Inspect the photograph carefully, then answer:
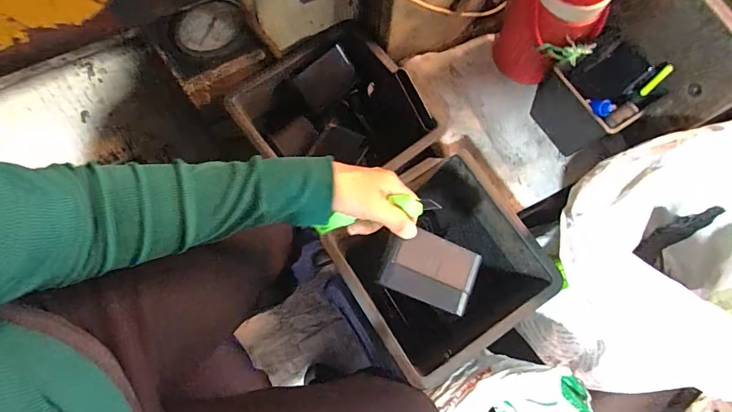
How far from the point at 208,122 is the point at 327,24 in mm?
346

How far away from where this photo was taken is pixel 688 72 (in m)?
0.57

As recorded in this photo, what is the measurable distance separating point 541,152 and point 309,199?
0.46m

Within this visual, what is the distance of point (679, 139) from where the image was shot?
1.736 feet

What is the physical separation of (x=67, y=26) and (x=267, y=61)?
1.170 ft

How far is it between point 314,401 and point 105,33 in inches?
17.94

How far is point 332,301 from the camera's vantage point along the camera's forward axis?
1.02m

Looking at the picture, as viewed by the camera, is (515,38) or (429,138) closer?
(429,138)

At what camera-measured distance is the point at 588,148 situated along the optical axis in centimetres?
67.7

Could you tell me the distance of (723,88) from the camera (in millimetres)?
542

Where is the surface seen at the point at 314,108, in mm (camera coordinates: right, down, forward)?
(-90, -169, 708)

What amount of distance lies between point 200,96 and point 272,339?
24.09 inches

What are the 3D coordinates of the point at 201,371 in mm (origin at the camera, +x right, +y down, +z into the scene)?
(-214, 215, 532)

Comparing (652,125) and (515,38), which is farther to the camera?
(515,38)

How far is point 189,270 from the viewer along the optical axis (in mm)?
508

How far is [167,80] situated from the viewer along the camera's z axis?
79.5cm

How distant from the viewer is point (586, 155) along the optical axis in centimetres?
67.9

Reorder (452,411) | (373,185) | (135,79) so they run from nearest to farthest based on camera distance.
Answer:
(373,185) → (452,411) → (135,79)

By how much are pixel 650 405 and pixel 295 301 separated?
35.02 inches

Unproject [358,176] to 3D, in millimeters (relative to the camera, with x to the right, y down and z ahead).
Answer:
(-7, -29, 403)

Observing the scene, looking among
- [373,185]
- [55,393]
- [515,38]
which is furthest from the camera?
[515,38]

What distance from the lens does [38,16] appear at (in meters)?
0.32

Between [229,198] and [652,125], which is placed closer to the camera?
[229,198]
